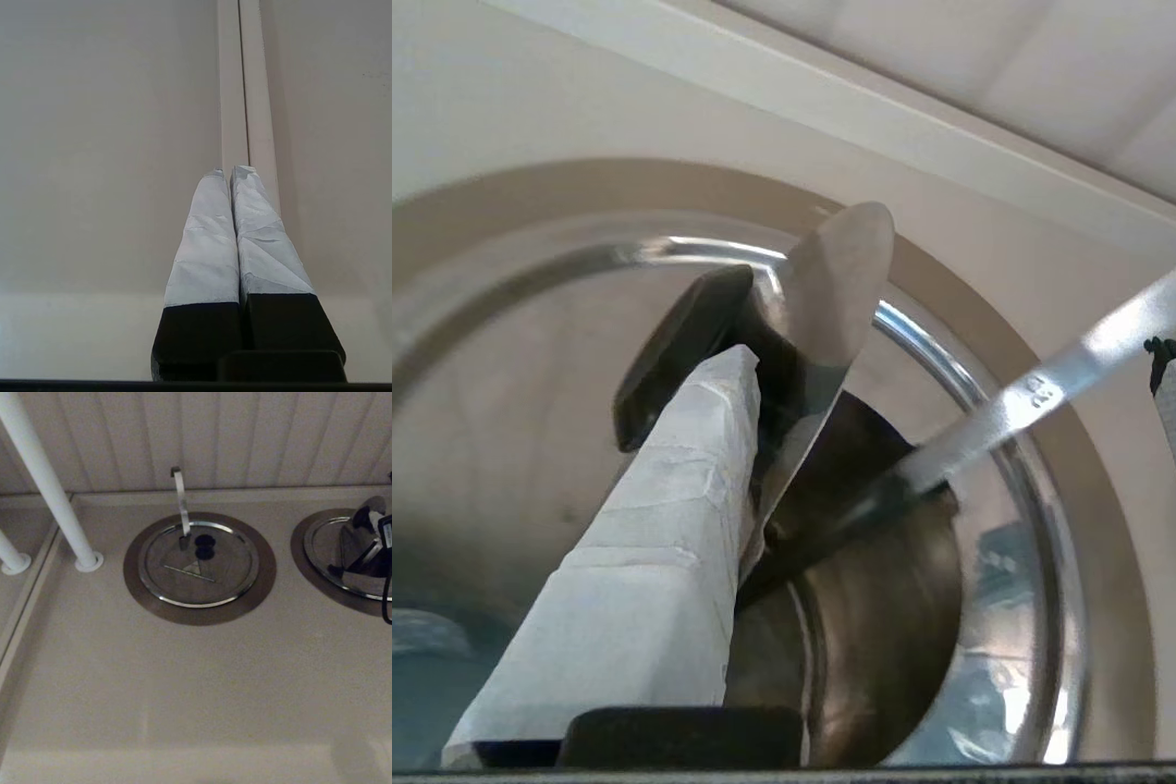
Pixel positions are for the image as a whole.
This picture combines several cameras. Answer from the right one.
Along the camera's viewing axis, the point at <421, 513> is 19.4 cm out.
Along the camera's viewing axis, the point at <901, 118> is 30.8 cm out.
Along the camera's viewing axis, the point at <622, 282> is 24.1 cm out.
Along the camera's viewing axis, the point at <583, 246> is 23.9 cm out.
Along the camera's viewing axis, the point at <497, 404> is 21.2 cm out.
